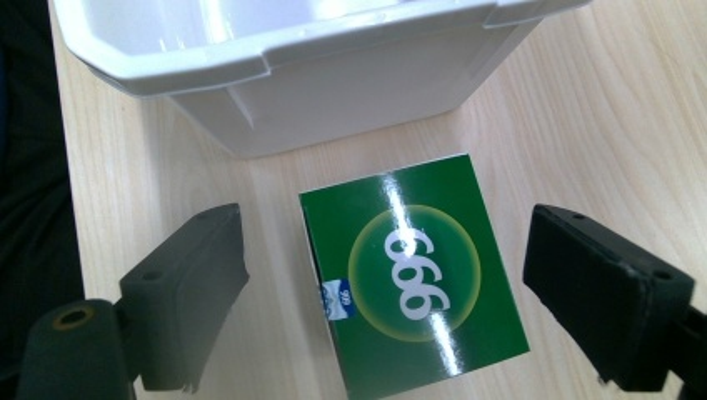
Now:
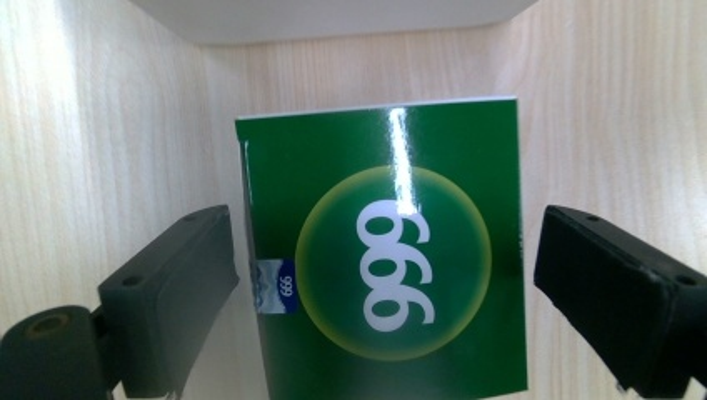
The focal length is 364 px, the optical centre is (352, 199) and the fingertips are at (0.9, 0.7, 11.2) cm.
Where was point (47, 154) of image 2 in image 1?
[137, 238]
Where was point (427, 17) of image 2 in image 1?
[402, 114]
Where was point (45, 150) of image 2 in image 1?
[136, 236]
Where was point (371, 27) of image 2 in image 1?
[365, 127]
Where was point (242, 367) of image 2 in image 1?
out of view
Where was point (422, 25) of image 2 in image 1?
[400, 120]
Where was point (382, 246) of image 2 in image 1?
[404, 260]
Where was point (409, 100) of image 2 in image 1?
[400, 166]
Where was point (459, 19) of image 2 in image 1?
[424, 112]
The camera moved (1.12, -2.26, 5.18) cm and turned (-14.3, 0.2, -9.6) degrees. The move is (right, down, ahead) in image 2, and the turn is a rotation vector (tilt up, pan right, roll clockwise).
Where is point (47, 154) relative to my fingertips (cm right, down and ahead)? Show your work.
Same point in image 1: (137, 238)
Lens distortion: small
Without the rotation = (137, 238) rotated by (14.3, -0.2, 9.6) degrees = (136, 110)
Disparity in x = 136 - 47 = 89 px
Pixels from centre = 136 - 352 = -216 px
Depth = (focal length * move right - pixels from centre * move ahead) / disparity = (364 * 1.12 - (-216) * 5.18) / 89 = (407.68 - (-1118.88)) / 89 = 1526.56 / 89 = 17.2 cm
Right of the camera ~ -14.6 cm
Down from the camera ~ -2.2 cm
From the fingertips = (right, down, depth) - fingertips = (-14.6, -2.2, 17.2) - (0.9, 0.7, 11.2) = (-15.5, -2.9, 6.0) cm
Is that point where the fingertips would close? no
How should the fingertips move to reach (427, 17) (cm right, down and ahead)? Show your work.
Same point in image 1: (402, 114)
Lens distortion: small
Without the rotation = (402, 114) rotated by (14.3, -0.2, 9.6) degrees = (428, 21)
Disparity in y = 21 - 17 = 4 px, too small to triangulate
Estimated depth ~ 14.9 cm
Right of the camera = (x - centre x) * depth / focal length = (427 - 352) * 14.9 / 364 = 3.1 cm
Down from the camera = (y - centre y) * depth / focal length = (17 - 199) * 14.9 / 364 = -7.5 cm
From the fingertips = (right, down, depth) - fingertips = (3.1, -7.5, 14.9) - (0.9, 0.7, 11.2) = (2.2, -8.2, 3.7) cm
Is that point where the fingertips would close? no
